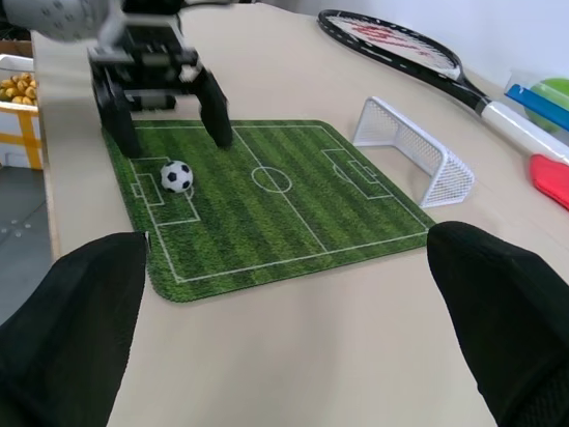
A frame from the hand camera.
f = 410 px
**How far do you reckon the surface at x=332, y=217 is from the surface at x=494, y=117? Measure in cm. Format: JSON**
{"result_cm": 38.4}

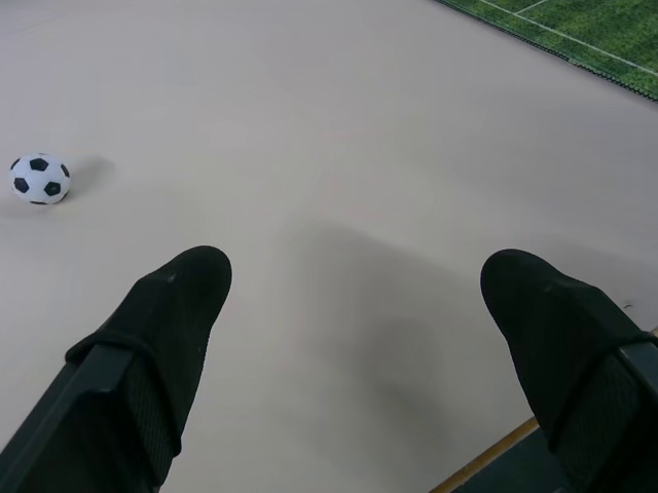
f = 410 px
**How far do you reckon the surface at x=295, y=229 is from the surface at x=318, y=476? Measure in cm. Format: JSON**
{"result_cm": 8.6}

